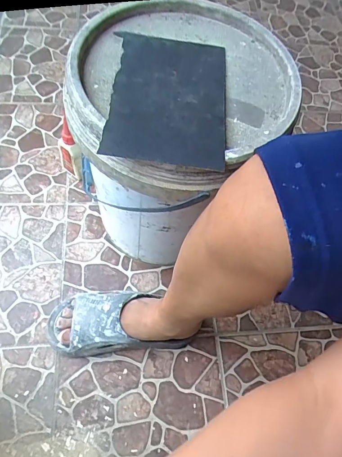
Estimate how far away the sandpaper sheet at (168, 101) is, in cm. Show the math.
Edge pixels: (110, 95), (225, 113)
Actual size ≈ 14.4 cm
Size in pixels = √((225 - 110)² + (113 - 95)²) = 116 px
Focal length ≈ 350 px
Depth = focal length · actual size / size in pixels = 350 · 14.4 / 116 = 43.4 cm
